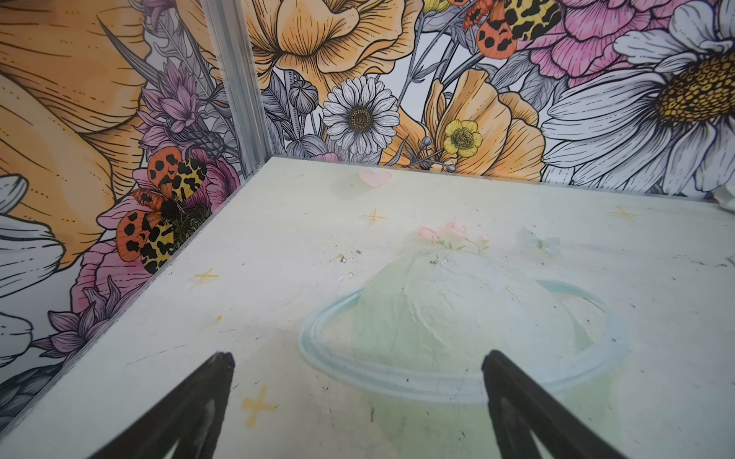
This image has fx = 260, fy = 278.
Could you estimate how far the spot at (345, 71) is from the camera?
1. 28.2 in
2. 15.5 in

2. 15.5 in

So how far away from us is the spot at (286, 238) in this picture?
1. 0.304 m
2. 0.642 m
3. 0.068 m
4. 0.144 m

1. 0.304 m

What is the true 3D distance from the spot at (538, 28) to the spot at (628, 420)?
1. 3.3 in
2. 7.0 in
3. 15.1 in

3. 15.1 in

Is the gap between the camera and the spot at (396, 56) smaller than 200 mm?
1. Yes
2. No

2. No

